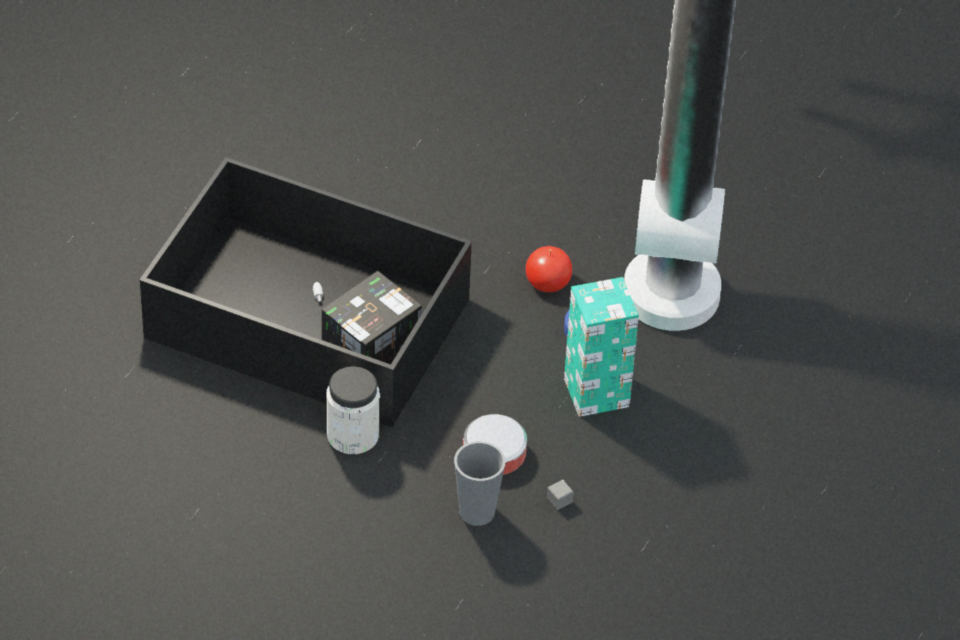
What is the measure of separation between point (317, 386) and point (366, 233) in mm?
261

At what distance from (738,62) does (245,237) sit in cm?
82.6

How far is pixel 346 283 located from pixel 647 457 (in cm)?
51.5

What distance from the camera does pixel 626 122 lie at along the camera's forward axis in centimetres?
476.0

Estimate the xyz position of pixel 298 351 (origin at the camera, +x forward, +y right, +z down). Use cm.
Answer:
(431.9, -24.5, 4.3)

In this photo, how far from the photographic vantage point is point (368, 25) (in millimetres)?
4883

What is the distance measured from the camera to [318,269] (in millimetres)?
4537

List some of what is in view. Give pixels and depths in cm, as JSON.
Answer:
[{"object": "cup", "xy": [478, 481], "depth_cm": 415.7}, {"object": "cube", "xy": [560, 494], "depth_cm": 425.0}]

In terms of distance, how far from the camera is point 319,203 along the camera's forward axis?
449.2 cm

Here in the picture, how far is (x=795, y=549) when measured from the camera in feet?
13.888

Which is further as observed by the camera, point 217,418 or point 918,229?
point 918,229

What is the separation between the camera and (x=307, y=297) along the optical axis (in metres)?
4.501

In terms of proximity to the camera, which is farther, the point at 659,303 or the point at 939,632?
the point at 659,303

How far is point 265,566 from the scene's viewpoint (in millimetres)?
4185

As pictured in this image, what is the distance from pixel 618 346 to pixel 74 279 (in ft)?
2.614

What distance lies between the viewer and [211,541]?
165.75 inches

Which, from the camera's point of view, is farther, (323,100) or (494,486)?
(323,100)

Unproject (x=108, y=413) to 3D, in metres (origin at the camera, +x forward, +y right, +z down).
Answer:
(4.351, -0.505, 0.127)
